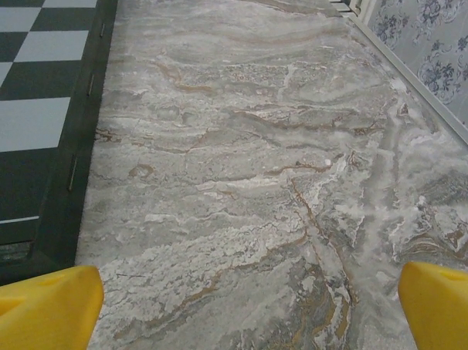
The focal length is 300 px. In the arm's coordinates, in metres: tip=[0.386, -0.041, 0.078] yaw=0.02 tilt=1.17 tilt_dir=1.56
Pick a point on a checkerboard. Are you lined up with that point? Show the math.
Checkerboard: at (39, 95)
Where the gripper would land if lowered straight down: (244, 329)
Gap right in the picture ≈ -0.119 m
Gap up in the picture ≈ 0.108 m
Picture right, in the arm's axes = (cos(yaw), sin(yaw)) = (cos(0.02), sin(0.02)) = (1.000, 0.020)
Picture up, in the arm's axes = (-sin(yaw), cos(yaw)) = (-0.020, 1.000)
Move = gap right × picture right + gap up × picture up = -0.119 × (1.000, 0.020) + 0.108 × (-0.020, 1.000) = (-0.121, 0.106) m
New position = tip + move = (0.386, -0.041) + (-0.121, 0.106) = (0.265, 0.065) m
Distance to move = √((-0.121)² + 0.106²) = 0.161 m
Lined up (within 0.02 m)? 0.161 ≥ 0.02, so no
